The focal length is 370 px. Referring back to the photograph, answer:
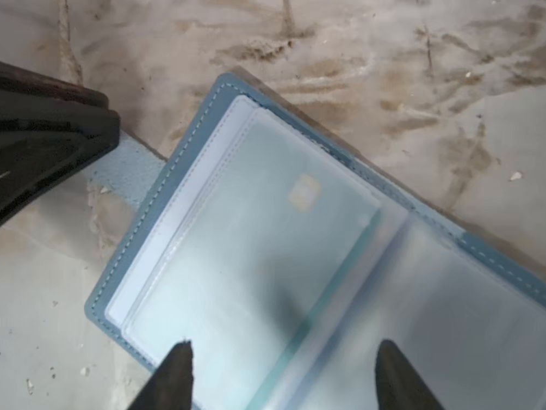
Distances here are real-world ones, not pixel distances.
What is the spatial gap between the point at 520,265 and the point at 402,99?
0.214 feet

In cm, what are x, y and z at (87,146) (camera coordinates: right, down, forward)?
(-6.7, -2.0, 13.3)

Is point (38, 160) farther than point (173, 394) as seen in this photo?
Yes

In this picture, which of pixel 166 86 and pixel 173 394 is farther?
pixel 166 86

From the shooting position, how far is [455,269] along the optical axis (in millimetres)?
124

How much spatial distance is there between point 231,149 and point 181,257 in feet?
0.138

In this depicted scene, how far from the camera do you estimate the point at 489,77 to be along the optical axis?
4.77 inches

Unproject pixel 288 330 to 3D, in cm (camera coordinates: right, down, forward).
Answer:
(0.6, 4.0, 13.5)

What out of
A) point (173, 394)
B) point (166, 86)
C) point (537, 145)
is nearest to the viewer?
point (173, 394)

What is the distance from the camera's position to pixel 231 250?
0.138 metres

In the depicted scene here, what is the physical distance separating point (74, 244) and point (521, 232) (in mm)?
168

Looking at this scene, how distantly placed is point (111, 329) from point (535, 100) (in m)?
0.173

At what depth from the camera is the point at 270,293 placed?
13.6 cm

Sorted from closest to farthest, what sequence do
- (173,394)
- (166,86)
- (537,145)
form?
(173,394), (537,145), (166,86)

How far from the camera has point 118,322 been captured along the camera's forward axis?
149 millimetres

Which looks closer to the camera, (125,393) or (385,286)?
(385,286)

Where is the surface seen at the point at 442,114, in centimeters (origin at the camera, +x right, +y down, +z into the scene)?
(6.0, -3.0, 12.5)

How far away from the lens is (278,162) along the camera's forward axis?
134mm

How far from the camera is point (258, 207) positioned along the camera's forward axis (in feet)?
0.444

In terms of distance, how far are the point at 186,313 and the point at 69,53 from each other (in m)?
0.112

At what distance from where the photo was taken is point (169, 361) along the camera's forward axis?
90mm

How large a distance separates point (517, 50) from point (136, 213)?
0.151 meters

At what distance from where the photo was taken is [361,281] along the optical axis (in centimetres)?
13.0
